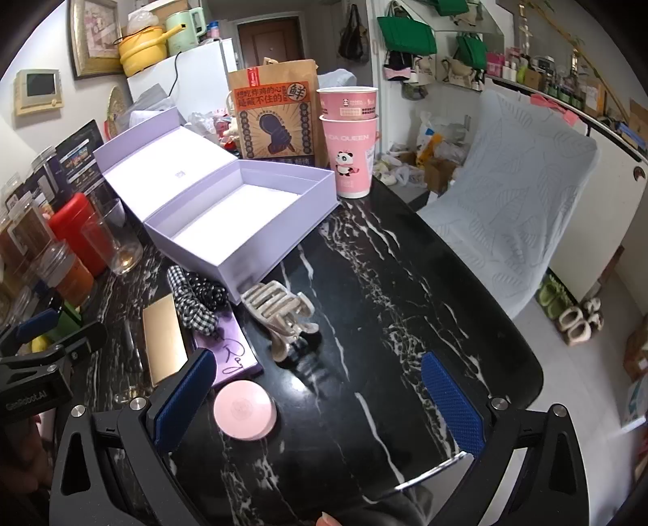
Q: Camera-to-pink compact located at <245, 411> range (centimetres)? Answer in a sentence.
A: The pink compact located at <245, 411> sits about 16.8 cm away.
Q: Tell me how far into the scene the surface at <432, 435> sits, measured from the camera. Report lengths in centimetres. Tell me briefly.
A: Depth: 15.6 cm.
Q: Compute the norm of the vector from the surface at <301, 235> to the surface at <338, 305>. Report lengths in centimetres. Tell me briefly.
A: approx 11.8 cm
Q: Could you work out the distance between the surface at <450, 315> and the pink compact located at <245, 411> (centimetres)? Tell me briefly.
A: Around 21.2 cm, point to point.
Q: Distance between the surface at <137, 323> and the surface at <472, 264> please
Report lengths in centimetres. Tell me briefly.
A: Straight line: 78.9 cm.
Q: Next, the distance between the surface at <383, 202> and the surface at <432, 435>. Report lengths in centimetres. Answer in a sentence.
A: It comes to 33.2 cm.
